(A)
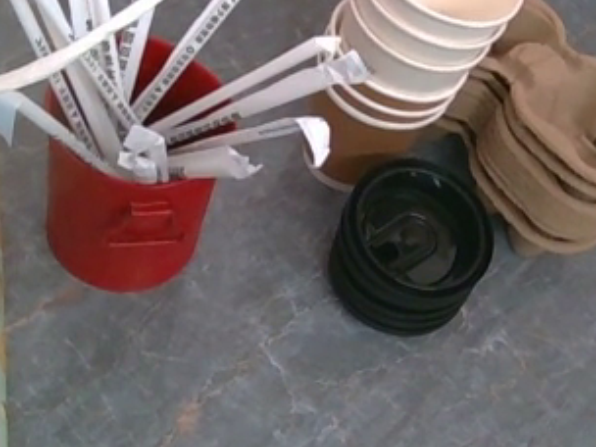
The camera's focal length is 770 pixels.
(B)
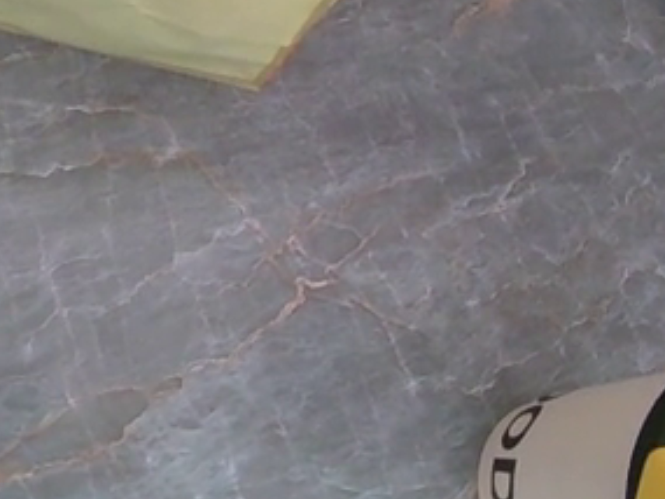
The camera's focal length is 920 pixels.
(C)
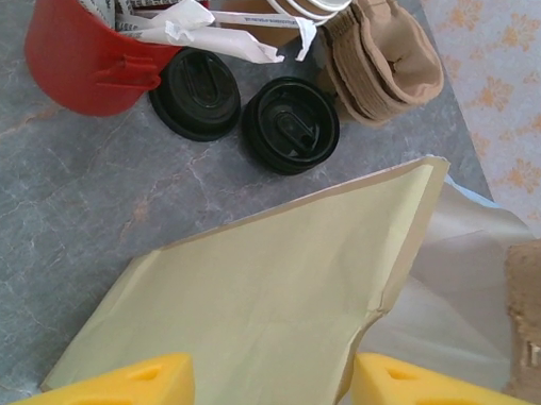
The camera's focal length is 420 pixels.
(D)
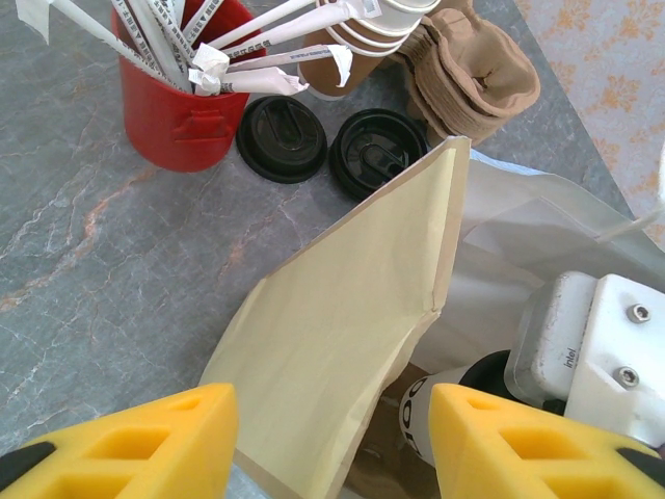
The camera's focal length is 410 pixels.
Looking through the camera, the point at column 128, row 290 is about 31.4 centimeters away.
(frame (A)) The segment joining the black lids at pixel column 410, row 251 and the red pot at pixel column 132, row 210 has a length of 17.2 centimeters.
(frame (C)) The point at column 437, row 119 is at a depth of 63.2 centimeters.
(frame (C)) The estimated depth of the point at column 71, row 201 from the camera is 30.8 centimeters.
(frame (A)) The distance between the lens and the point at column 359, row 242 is 43.7 centimeters.
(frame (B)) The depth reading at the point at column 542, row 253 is 36.9 centimeters.
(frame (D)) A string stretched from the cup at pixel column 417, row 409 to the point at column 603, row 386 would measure 17.3 centimeters.
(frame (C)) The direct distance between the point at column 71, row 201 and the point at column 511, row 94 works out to 66.8 centimeters.
